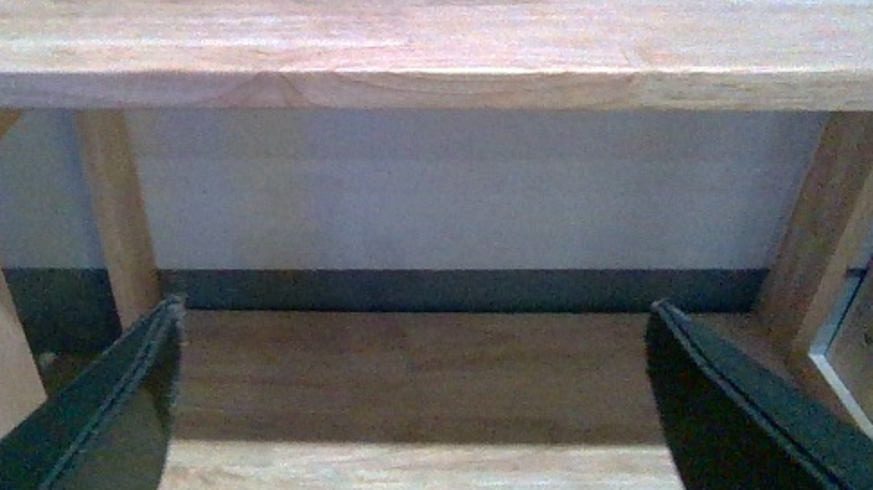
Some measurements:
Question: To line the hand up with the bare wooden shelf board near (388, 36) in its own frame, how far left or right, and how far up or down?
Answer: 0.7 cm right, 3.2 cm down

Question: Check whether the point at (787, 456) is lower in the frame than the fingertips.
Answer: yes

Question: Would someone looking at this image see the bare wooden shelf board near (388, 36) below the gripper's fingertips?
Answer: no

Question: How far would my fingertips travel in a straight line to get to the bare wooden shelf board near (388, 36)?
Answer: approx. 21.2 cm

